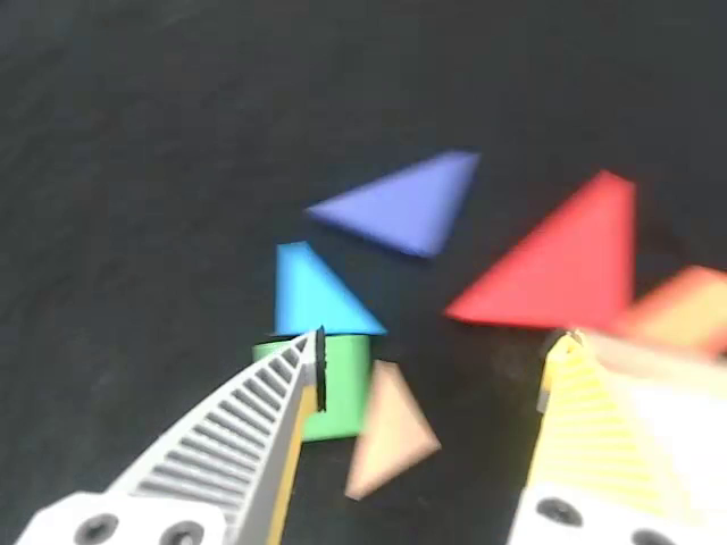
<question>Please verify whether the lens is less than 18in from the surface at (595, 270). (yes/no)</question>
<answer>yes</answer>
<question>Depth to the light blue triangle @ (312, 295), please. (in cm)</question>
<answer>19.9cm</answer>
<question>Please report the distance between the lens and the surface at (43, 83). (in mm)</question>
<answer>207mm</answer>
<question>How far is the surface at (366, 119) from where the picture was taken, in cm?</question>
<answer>21.8cm</answer>
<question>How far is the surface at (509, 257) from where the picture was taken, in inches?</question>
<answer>8.3in</answer>
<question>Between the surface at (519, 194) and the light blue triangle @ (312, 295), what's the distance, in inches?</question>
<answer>3.8in</answer>
